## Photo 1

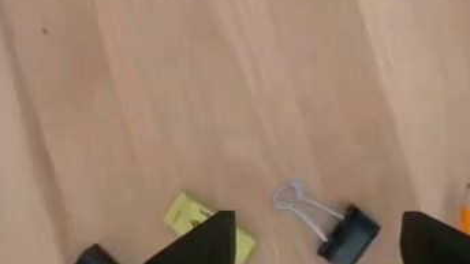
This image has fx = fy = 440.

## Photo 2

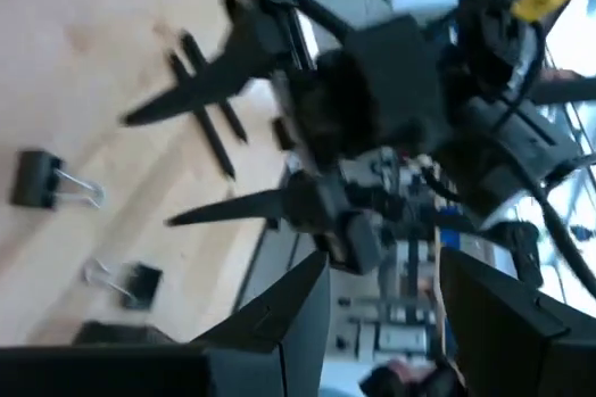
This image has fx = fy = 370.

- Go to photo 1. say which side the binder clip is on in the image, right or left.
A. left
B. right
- B. right
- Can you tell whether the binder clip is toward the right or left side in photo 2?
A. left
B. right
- A. left
